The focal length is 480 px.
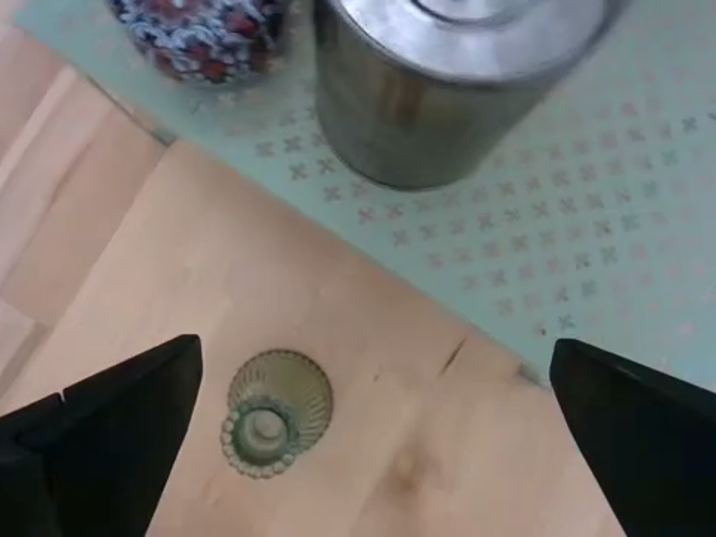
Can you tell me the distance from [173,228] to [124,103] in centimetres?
9.5

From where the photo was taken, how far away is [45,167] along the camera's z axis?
31.5 centimetres

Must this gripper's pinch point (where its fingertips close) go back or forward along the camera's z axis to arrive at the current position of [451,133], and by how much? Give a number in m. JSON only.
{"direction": "forward", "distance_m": 0.027}

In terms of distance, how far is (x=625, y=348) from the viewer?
19.6 cm

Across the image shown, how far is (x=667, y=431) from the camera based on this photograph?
0.252 ft

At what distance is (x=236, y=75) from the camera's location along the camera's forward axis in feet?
0.57

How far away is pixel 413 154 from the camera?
0.15 meters

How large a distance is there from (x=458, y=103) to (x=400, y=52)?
0.02 meters

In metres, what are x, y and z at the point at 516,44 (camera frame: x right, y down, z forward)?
(0.035, -0.050, 0.111)

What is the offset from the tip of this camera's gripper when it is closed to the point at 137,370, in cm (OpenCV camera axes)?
(-4.2, -0.2, -2.9)

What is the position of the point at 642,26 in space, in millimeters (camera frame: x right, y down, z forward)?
(119, -102, 210)

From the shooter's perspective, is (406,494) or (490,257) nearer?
(490,257)

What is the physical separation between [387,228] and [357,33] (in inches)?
3.68

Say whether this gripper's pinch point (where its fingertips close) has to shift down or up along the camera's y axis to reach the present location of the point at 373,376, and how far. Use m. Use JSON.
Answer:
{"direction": "down", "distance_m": 0.052}

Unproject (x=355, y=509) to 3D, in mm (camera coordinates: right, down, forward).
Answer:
(-2, 157, 312)

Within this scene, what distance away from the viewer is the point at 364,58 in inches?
4.55

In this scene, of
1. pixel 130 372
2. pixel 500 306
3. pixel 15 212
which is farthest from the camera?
pixel 15 212

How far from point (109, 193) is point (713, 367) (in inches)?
13.52

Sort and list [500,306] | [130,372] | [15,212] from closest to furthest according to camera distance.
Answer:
[130,372], [500,306], [15,212]

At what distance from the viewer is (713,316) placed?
19.9 cm

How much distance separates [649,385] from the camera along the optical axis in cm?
8.3

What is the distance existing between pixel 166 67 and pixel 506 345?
16.4 centimetres

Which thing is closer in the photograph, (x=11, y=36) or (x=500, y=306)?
(x=500, y=306)

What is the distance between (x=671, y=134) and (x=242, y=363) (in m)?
0.26

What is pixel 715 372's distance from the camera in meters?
0.20

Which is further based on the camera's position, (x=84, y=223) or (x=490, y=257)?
(x=84, y=223)

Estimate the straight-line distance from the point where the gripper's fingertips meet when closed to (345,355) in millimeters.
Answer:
214
